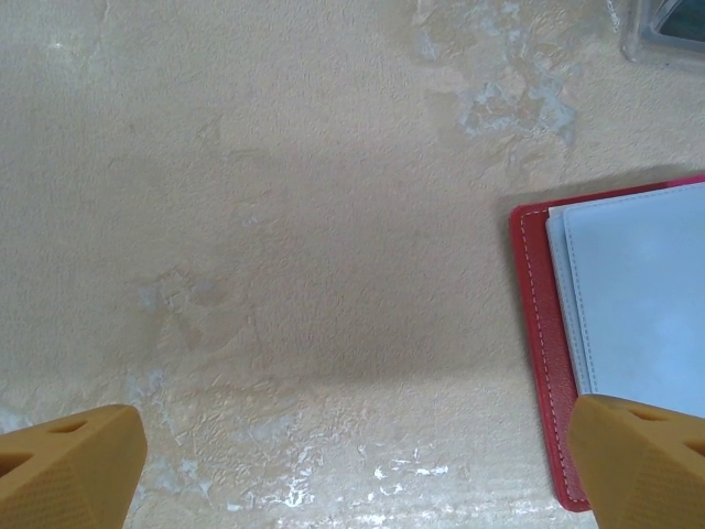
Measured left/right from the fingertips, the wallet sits 0.089 meters right.
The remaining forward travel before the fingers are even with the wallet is 0.063 meters.
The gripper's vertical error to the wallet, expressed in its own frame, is 0.007 meters up.
